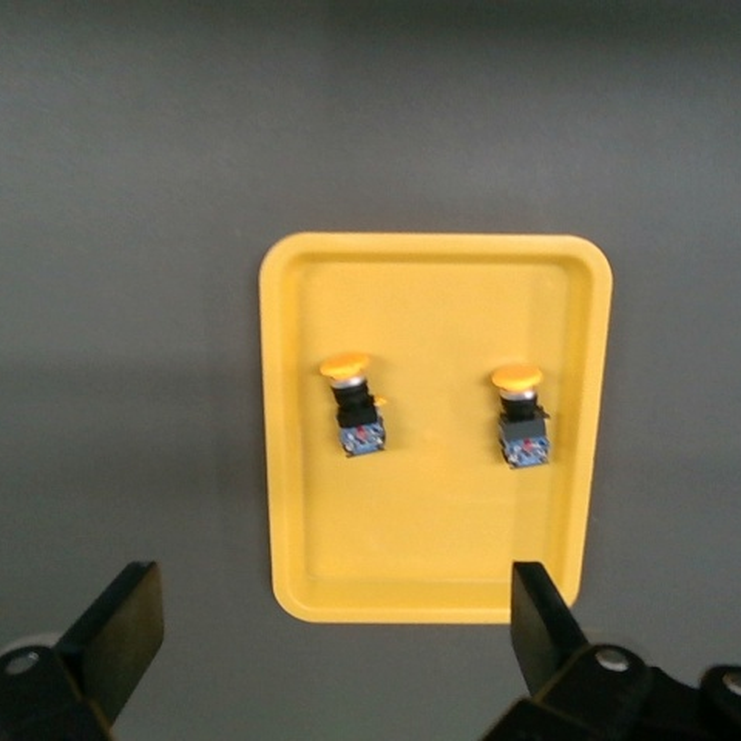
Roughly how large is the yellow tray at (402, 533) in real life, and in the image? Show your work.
True span ≈ 33.2 cm
Edge pixels: (432, 620), (436, 234)
Span in pixels = √((436 − 432)² + (620 − 234)²) = 386 px
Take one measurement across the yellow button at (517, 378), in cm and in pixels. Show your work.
True span ≈ 4.0 cm
Edge pixels: (491, 378), (542, 378)
Span in pixels = 542 − 491 = 51 px
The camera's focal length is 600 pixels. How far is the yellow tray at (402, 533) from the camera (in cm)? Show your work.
Depth = focal length × true span ÷ span in pixels = 600 × 33.2 ÷ 386 = 51.6 cm
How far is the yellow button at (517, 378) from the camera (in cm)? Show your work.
Depth = focal length × true span ÷ span in pixels = 600 × 4.0 ÷ 51 = 47.1 cm
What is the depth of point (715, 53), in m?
0.437
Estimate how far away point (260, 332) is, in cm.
49.3
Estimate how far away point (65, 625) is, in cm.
56.8
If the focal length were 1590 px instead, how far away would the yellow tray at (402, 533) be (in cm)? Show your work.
Depth = focal length × true span ÷ span in pixels = 1590 × 33.2 ÷ 386 = 136.8 cm
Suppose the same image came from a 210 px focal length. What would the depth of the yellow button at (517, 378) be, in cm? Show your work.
Depth = focal length × true span ÷ span in pixels = 210 × 4.0 ÷ 51 = 16.5 cm
